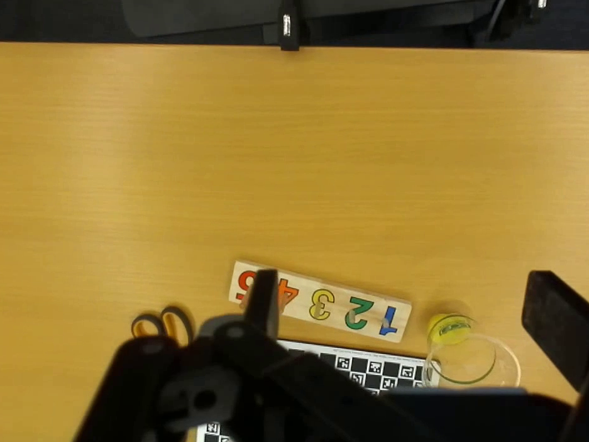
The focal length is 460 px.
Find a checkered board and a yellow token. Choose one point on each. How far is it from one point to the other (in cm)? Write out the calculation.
Checkered board: at (382, 371), depth ≈ 57.6 cm
Yellow token: at (449, 325), depth ≈ 53.7 cm
Difference in the image plane ≈ 9.8 cm
Depth difference = 57.6 - 53.7 = 3.9 cm
Straight-line distance = √(difference in the image plane² + depth difference²) = √(9.8² + 3.9²) = 10.5 cm
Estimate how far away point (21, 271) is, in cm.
58.2
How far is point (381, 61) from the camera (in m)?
0.475
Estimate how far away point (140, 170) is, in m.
0.530
